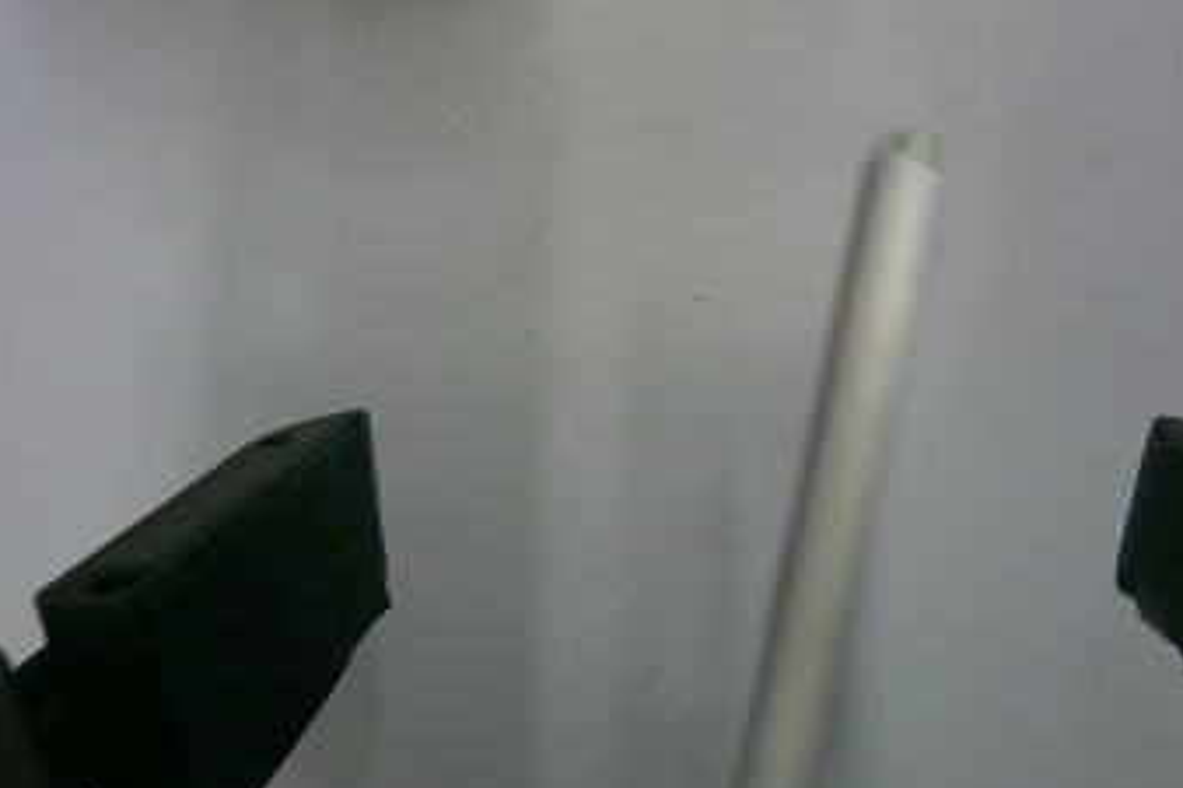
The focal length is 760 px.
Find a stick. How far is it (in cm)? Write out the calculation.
Pixel: (848, 481)
Edges: (802, 476), (877, 492)
Size in the image = sqrt((877 - 802)**2 + (492 - 476)**2) = 77 px
Real size ~ 1.6 cm
Depth = focal length * real size / size in the image = 760 * 1.6 / 77 = 15.8 cm
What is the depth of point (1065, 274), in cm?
16.3
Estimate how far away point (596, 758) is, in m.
0.16
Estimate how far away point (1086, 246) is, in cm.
16.3
